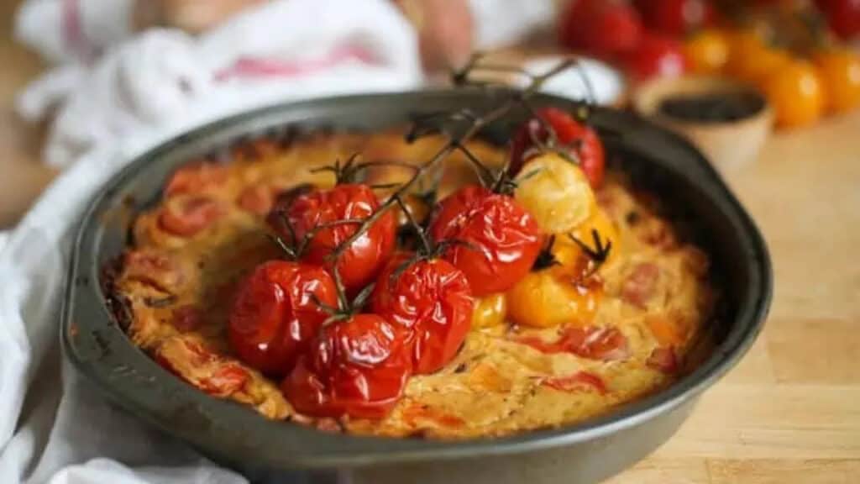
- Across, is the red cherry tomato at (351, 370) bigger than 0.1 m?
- No.
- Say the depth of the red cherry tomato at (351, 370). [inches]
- I'd say 22.6 in.
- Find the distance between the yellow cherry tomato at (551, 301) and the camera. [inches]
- 24.9 in or so.
